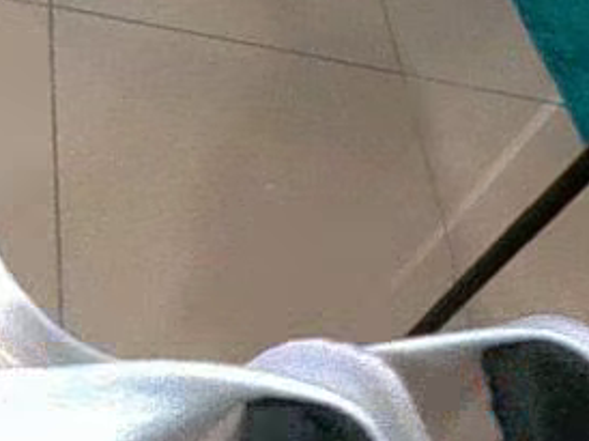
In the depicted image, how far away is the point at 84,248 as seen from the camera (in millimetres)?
1002

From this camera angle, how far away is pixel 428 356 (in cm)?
8.1

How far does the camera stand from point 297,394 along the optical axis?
0.244 ft

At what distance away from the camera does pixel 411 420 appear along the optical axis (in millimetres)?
74

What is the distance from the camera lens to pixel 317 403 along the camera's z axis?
73 mm

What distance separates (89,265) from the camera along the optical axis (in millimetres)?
992

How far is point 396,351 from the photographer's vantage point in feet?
0.27

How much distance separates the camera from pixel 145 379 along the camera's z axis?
8.8cm

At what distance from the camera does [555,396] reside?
0.07 m
